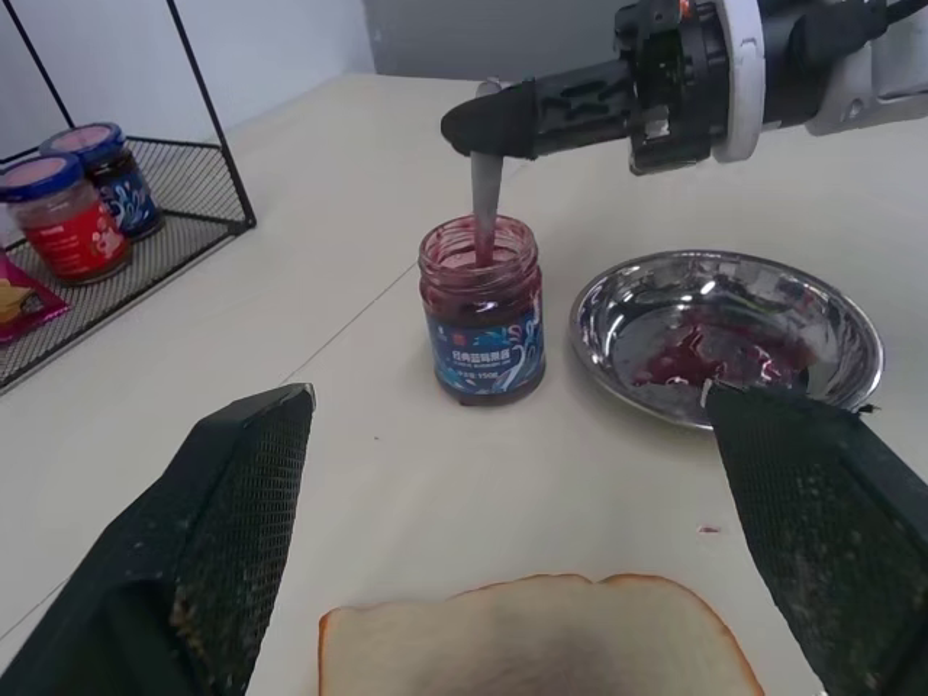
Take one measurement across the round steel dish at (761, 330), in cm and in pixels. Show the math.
True size ≈ 13.4 cm
Edges: (578, 354), (865, 317)
Size in pixels = √((865 - 578)² + (354 - 317)²) = 289 px
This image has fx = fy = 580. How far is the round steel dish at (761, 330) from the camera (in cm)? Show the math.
Distance from the camera = focal length × true size / size in pixels = 580 × 13.4 / 289 = 26.9 cm
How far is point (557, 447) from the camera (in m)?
0.257
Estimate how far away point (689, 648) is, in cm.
17.9
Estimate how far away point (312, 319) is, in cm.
35.7
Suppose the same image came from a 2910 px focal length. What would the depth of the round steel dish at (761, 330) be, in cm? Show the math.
Distance from the camera = focal length × true size / size in pixels = 2910 × 13.4 / 289 = 134.9 cm
